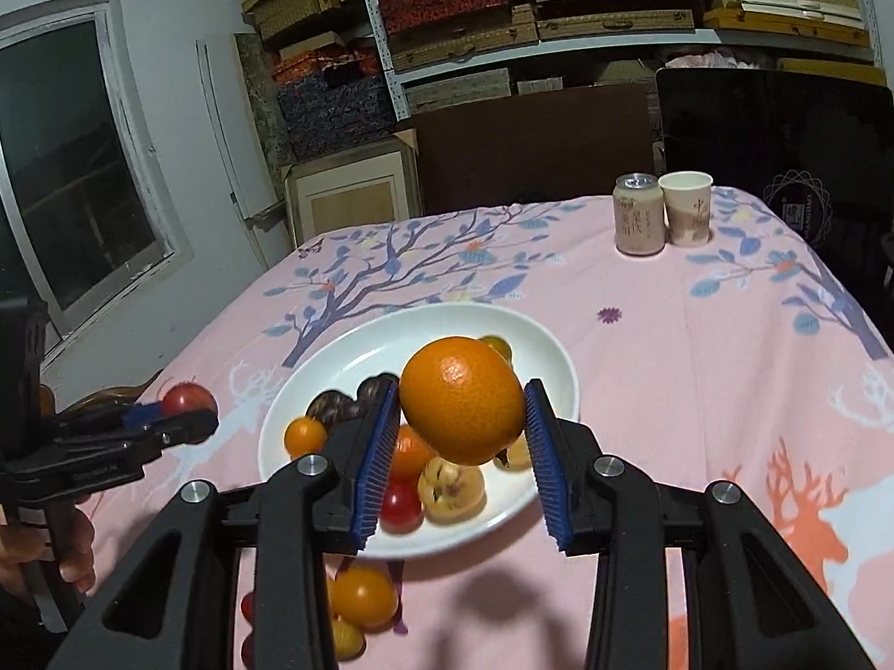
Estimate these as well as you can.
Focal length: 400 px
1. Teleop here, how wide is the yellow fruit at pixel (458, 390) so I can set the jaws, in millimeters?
I'd say 33 millimeters.
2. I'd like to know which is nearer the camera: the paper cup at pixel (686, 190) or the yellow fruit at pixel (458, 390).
That's the yellow fruit.
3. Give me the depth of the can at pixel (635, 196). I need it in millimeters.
About 432 millimeters.
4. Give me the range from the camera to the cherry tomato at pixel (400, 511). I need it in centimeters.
The depth is 21.6 centimeters.
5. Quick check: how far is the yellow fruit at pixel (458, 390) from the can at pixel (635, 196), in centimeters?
Somewhere around 40.7 centimeters.
